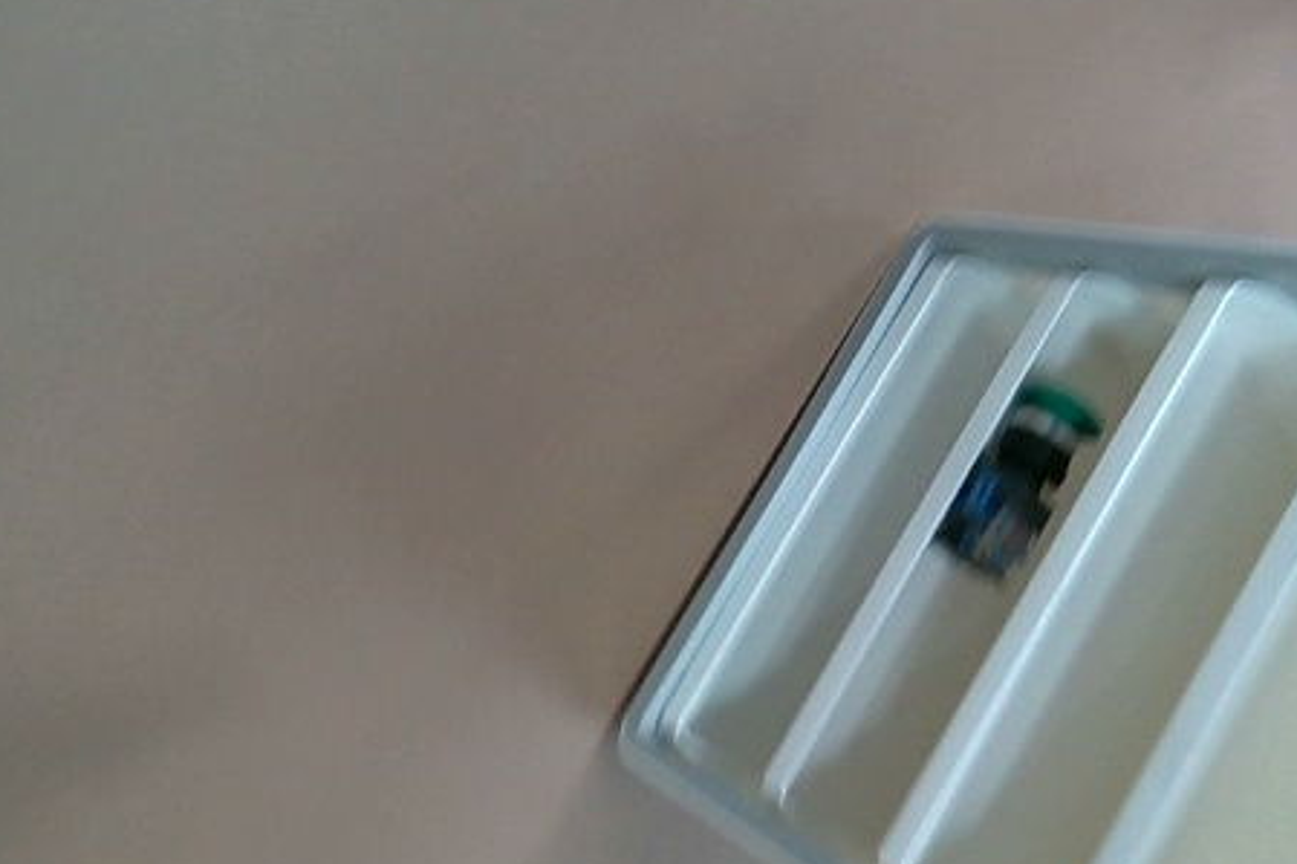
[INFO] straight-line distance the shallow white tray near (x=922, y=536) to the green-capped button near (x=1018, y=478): 4.3 centimetres.
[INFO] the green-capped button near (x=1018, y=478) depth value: 44.5 centimetres.
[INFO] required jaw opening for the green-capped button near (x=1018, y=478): 3.2 centimetres.
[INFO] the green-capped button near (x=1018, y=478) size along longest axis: 7.8 centimetres.
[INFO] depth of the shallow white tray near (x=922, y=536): 45.4 centimetres.
